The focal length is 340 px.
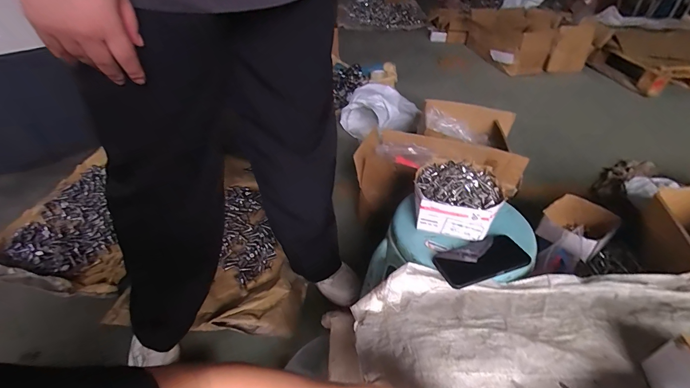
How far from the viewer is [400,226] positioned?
27.89 inches

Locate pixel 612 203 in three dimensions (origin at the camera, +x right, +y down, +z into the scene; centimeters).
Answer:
(97.5, 3.6, 126.9)

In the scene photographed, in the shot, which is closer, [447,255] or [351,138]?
[447,255]

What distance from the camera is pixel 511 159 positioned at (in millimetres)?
1096

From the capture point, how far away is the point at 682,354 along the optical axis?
433 millimetres

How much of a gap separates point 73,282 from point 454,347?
986mm

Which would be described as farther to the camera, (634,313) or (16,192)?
(16,192)

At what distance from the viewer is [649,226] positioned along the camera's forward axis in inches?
38.37

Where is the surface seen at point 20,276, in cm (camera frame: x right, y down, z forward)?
(-89.2, 22.8, 90.1)

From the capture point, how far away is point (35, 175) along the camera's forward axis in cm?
129.0

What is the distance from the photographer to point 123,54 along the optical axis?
1.133 ft

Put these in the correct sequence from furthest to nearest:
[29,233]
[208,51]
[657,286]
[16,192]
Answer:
[16,192], [29,233], [657,286], [208,51]

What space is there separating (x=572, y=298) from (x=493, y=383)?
0.736ft

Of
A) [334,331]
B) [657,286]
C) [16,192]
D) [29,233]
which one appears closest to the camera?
[334,331]

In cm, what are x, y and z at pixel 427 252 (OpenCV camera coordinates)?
(15.8, 11.2, 65.6)

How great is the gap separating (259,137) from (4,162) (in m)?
1.239

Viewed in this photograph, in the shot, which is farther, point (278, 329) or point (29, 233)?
point (29, 233)

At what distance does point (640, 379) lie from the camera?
0.471 metres

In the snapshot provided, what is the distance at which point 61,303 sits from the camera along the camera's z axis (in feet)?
2.898

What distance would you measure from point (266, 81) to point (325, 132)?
0.200 meters

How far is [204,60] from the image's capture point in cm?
47.3

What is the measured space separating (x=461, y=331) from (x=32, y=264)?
1.199m

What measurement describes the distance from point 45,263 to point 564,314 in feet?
4.311
